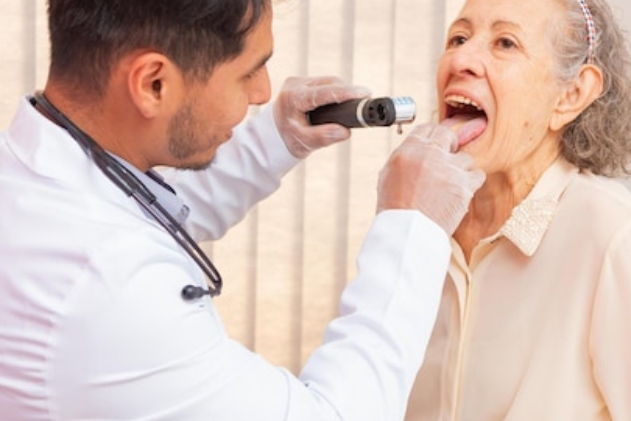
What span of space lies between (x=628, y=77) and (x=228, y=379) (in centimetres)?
93

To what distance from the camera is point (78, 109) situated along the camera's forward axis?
1.26 metres

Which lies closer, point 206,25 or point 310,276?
point 206,25

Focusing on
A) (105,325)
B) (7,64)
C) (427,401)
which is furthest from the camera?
(7,64)

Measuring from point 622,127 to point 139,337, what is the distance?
0.93 meters

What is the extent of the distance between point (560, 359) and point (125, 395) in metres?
0.69

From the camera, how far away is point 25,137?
4.06 feet

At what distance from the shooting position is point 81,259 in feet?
3.70

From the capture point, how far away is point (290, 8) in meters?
2.53

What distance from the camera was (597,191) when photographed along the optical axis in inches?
64.8

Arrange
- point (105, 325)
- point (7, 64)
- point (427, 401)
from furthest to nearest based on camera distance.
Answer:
1. point (7, 64)
2. point (427, 401)
3. point (105, 325)

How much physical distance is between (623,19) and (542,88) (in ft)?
3.62

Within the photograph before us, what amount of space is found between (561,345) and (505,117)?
1.08 feet

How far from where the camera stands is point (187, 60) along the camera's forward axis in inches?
48.3

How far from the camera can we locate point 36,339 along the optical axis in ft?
3.69

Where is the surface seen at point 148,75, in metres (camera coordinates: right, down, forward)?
(-0.17, -0.14, 1.22)

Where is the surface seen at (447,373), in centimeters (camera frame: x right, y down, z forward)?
(19, 23, 170)

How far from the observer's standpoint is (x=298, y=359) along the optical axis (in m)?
2.65

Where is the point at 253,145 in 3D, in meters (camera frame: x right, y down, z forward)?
(-0.09, -0.10, 1.78)

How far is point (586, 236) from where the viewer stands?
1606mm

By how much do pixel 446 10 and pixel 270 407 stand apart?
1.69 meters

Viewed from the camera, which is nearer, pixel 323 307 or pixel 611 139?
pixel 611 139

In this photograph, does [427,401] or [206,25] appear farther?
[427,401]
